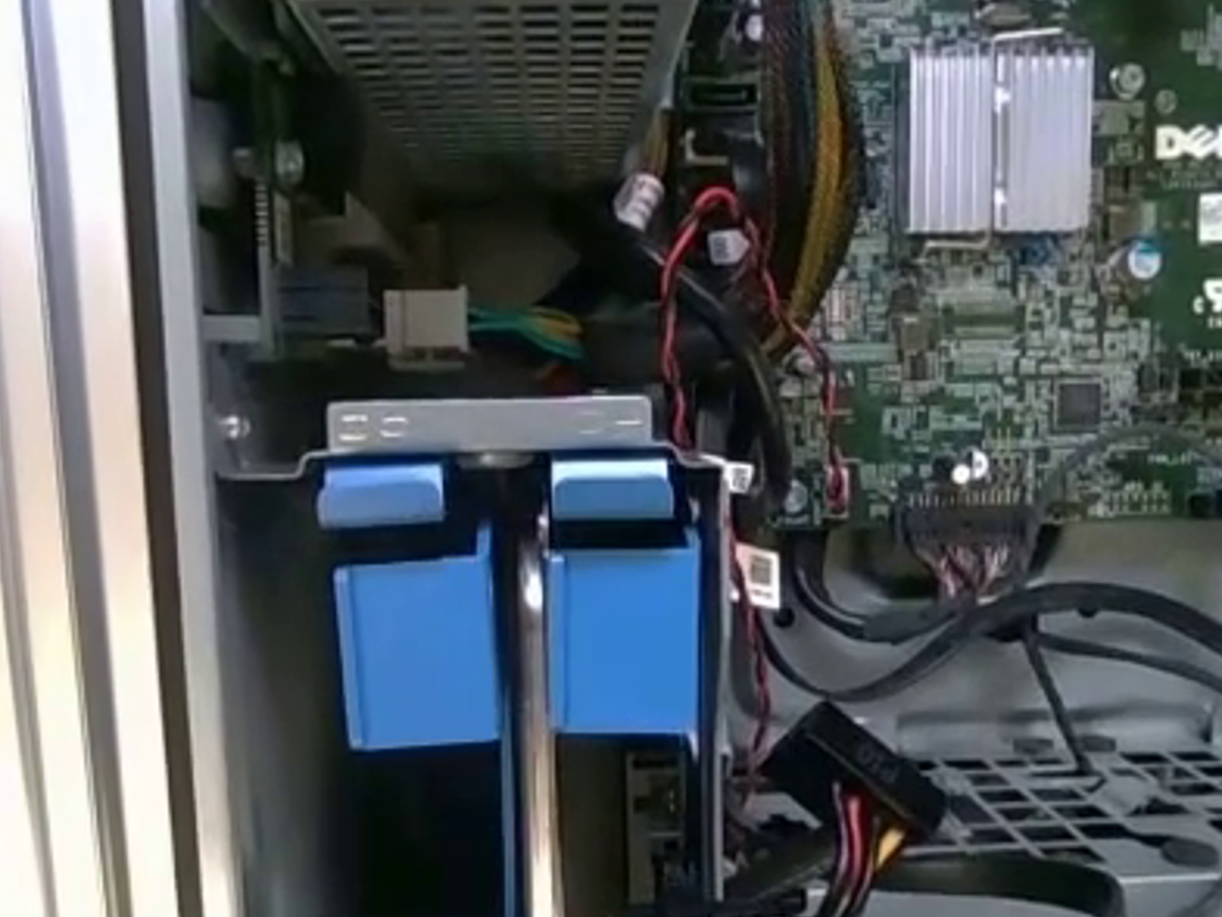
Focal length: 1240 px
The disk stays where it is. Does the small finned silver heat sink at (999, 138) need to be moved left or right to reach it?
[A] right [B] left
B
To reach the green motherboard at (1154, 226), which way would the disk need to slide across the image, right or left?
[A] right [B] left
A
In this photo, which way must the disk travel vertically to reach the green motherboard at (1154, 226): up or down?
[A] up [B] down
A
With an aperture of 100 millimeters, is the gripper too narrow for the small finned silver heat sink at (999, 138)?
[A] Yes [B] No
B
